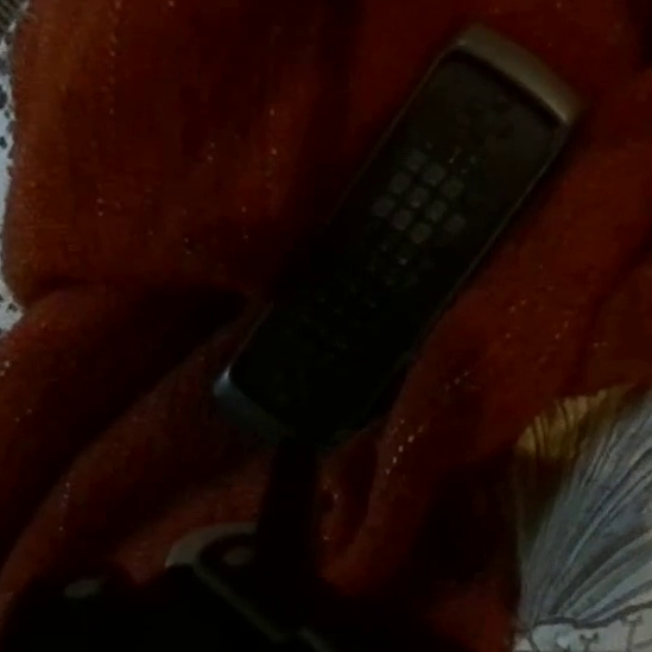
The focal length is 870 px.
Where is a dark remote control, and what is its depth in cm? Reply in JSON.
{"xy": [451, 172], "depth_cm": 27.6}
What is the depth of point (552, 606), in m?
0.26
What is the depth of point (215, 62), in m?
0.26
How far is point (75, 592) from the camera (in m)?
0.11
